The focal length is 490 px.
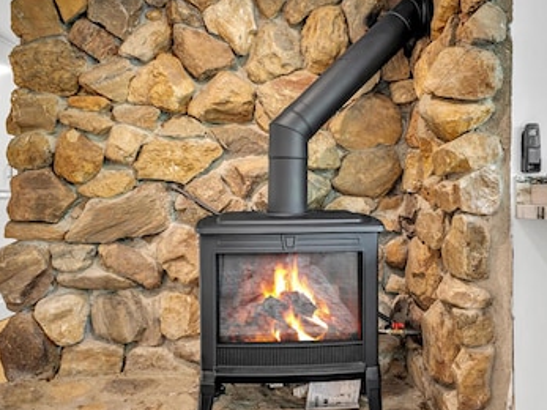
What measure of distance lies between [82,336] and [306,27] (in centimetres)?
175

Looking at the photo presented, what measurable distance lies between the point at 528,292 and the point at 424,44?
1.06 metres

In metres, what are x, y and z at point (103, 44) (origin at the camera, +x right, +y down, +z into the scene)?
(-0.78, -0.74, 2.30)

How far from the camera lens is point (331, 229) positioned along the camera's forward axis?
1754 mm

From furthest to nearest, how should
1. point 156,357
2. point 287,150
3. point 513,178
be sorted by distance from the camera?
point 156,357 → point 287,150 → point 513,178

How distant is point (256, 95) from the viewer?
2.27 meters

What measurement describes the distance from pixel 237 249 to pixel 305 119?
0.60 metres

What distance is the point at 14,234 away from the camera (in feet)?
7.56

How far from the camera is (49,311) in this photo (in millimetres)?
2269

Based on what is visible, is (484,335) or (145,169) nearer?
(484,335)

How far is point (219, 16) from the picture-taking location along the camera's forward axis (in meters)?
2.26

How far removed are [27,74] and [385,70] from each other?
1.63 metres

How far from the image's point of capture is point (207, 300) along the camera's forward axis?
1772 mm

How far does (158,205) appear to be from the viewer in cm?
229

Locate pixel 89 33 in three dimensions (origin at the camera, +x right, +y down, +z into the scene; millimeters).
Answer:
(-840, -786, 2303)

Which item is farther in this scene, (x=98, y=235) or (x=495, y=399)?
(x=98, y=235)

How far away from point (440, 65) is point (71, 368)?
6.64 feet

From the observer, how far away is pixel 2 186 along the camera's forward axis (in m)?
3.63

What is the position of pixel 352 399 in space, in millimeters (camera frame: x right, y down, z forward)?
(317, 774, 1945)

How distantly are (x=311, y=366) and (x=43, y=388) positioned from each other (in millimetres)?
1193

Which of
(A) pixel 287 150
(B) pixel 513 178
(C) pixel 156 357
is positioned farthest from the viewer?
(C) pixel 156 357

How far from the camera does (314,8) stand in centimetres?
224

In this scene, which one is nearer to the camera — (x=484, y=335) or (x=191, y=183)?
(x=484, y=335)
